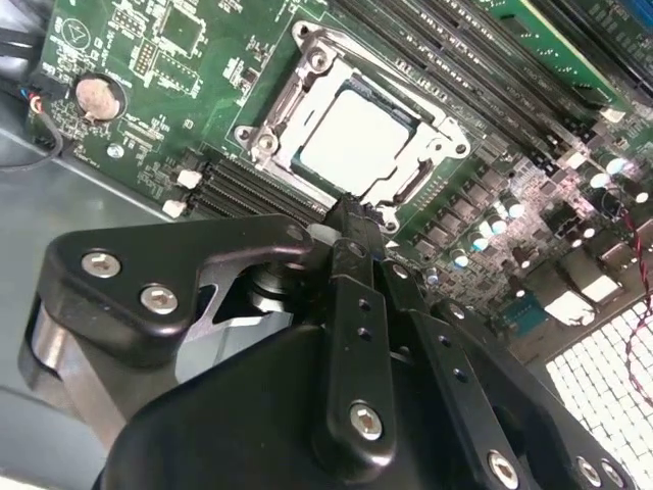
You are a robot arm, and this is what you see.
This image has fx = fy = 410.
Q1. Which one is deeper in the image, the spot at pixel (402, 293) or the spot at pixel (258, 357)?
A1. spot at pixel (402, 293)

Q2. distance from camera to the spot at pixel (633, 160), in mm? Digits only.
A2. 202

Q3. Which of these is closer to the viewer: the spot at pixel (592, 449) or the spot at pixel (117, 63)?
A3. spot at pixel (592, 449)

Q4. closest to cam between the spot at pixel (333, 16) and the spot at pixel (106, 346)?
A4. spot at pixel (106, 346)

